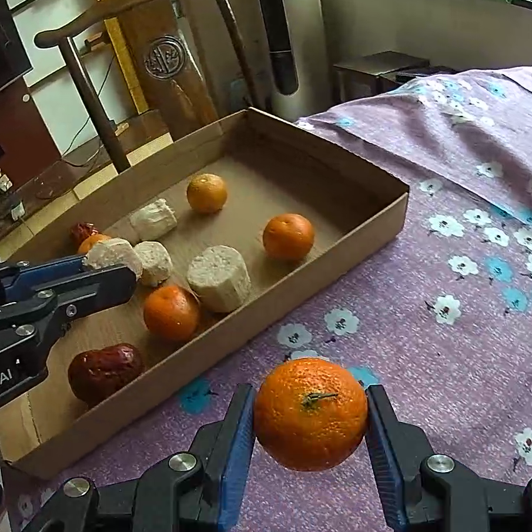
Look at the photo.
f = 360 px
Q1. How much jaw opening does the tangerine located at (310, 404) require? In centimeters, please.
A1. About 3.4 cm

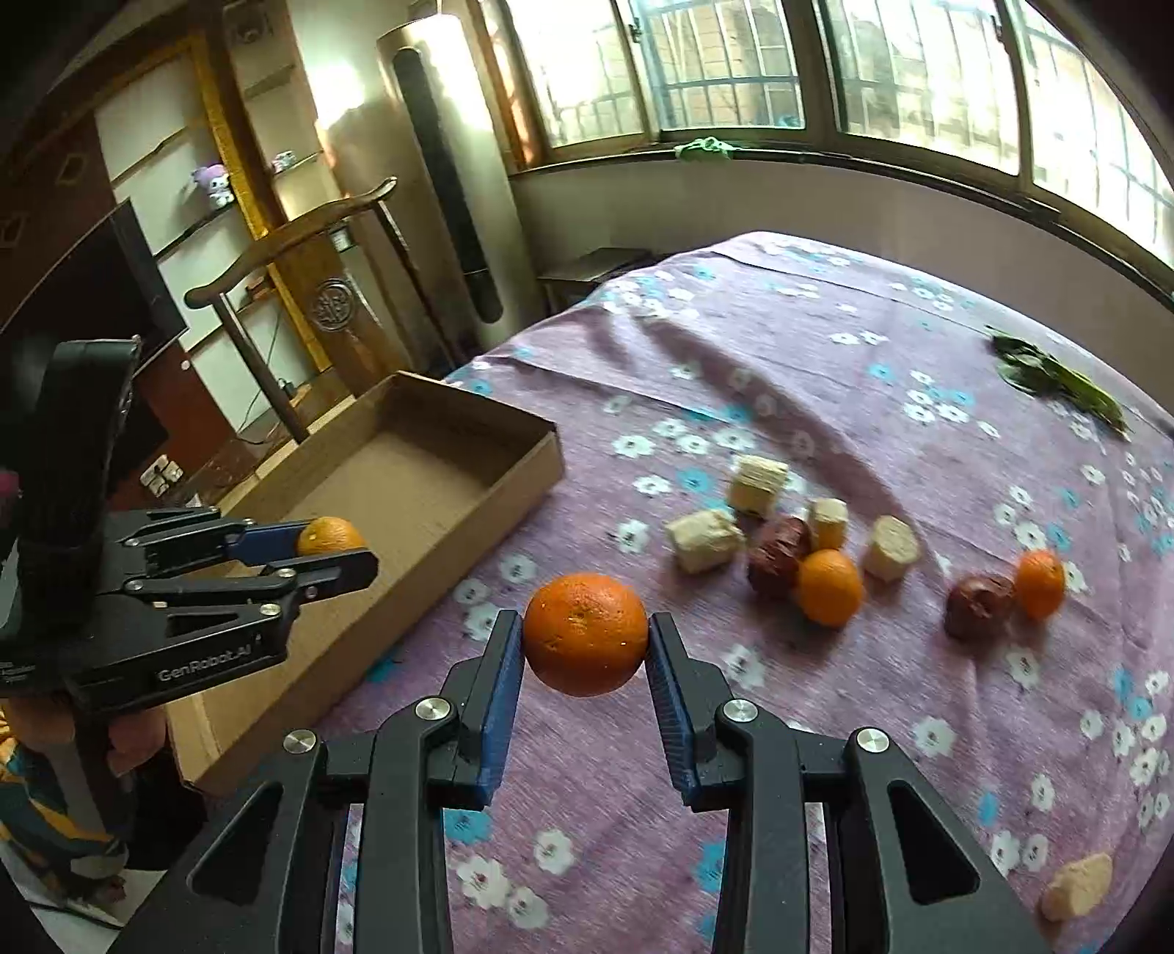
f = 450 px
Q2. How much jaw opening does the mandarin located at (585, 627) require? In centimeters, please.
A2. About 3.1 cm

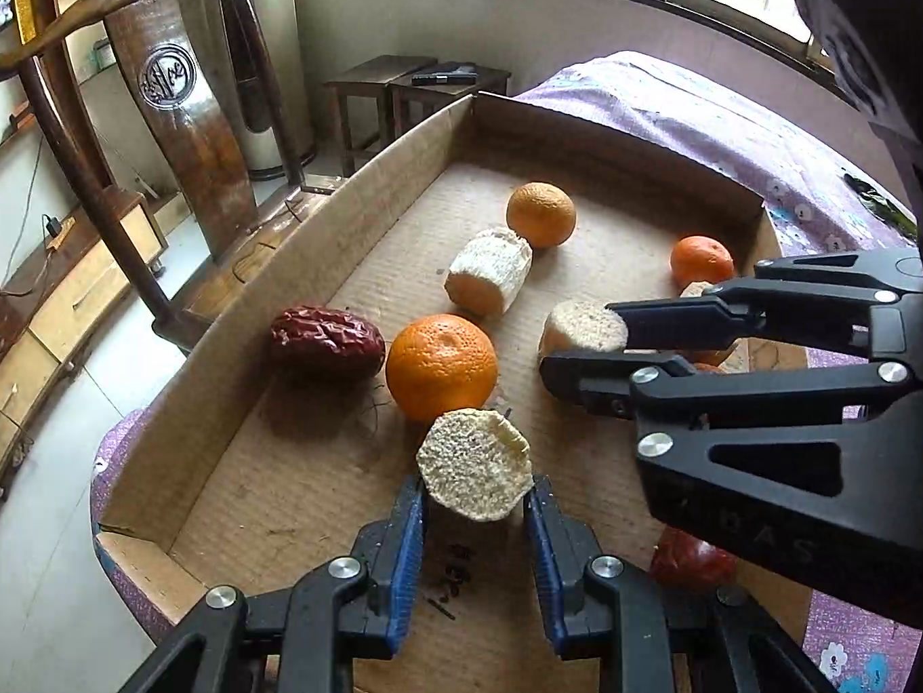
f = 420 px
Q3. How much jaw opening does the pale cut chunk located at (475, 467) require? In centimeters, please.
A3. About 3.2 cm

